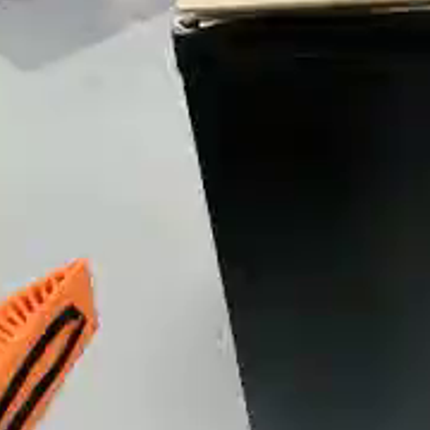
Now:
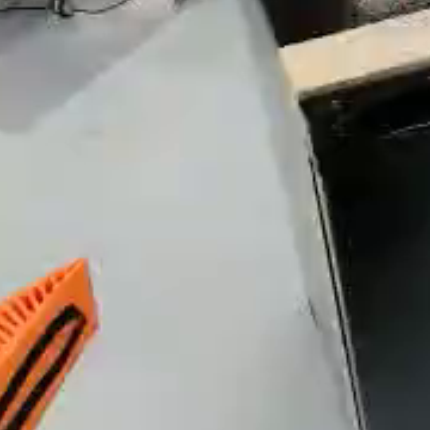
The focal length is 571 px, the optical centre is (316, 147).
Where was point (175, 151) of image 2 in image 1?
[166, 113]
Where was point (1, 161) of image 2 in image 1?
[9, 93]
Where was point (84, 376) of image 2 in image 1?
hidden
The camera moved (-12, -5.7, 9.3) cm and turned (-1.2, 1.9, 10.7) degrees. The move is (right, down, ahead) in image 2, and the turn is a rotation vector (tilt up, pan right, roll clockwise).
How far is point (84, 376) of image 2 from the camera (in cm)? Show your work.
Match in image 1: hidden, so can't triangulate
Estimated depth ≈ 105.6 cm
